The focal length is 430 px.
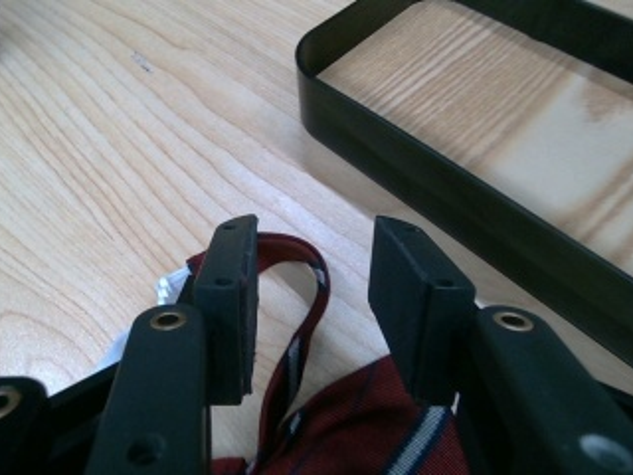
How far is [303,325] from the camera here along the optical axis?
0.125 metres

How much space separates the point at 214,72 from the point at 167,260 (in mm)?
95

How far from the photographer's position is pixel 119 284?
0.466 ft

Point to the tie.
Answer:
(323, 284)

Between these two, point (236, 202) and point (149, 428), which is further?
point (236, 202)

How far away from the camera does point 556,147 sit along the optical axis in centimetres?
15.9

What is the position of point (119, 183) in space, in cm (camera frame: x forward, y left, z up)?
(16.2, 7.7, 2.1)

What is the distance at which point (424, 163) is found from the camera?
0.135m

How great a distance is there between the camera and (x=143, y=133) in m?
0.174

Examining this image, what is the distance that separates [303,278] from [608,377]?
0.093 m

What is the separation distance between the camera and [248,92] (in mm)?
186

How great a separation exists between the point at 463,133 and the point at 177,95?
0.394 feet

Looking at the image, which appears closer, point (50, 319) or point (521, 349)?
point (521, 349)

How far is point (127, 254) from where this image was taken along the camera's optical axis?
5.81 inches

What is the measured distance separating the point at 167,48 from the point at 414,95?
0.119 m

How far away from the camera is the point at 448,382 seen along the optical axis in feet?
0.262

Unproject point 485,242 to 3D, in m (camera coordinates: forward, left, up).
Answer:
(0.141, -0.053, -0.002)

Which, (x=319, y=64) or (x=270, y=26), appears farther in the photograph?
(x=270, y=26)
